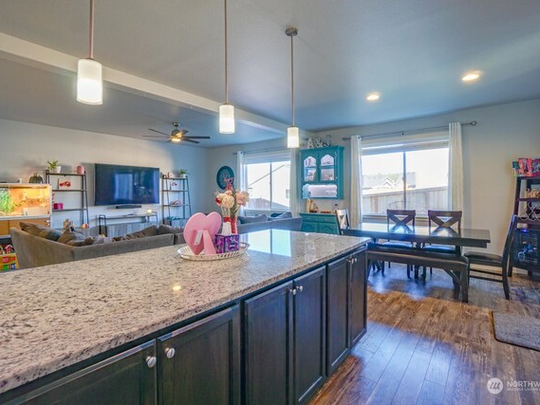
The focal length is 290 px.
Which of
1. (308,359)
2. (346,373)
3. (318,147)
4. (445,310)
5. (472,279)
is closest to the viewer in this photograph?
(308,359)

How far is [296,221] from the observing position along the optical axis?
511 cm

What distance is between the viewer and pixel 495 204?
4.67 m

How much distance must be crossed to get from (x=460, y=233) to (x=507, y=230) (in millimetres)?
1757

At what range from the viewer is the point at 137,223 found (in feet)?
21.4

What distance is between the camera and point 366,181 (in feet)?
19.4

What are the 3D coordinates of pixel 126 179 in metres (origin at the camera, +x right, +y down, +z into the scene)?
(-3.27, -0.52, 6.41)

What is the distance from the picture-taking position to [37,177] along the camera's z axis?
5025 mm

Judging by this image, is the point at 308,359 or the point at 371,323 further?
the point at 371,323

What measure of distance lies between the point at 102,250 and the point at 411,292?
3.55m

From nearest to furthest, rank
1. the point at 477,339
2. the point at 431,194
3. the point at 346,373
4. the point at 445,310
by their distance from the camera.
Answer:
the point at 346,373 → the point at 477,339 → the point at 445,310 → the point at 431,194

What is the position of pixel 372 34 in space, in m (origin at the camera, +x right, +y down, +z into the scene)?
(0.90, -1.47, 2.53)

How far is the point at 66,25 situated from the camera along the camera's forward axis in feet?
7.44

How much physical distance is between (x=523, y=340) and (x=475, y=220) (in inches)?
112

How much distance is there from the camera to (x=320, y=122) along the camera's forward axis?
5.69 metres

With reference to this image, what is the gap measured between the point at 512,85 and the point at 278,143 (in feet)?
14.3

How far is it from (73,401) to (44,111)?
207 inches

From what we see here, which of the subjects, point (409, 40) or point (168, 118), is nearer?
point (409, 40)

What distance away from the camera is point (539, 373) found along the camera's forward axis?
2.06 m

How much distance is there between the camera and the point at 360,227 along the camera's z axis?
422 centimetres

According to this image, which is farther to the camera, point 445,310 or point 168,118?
point 168,118

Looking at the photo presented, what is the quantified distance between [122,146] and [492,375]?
7.12 m

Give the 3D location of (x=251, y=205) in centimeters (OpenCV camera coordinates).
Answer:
(-49, 8, 767)
